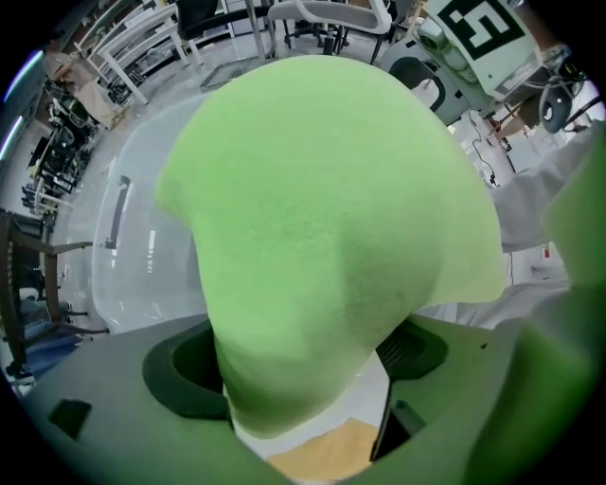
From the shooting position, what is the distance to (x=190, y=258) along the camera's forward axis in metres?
0.40
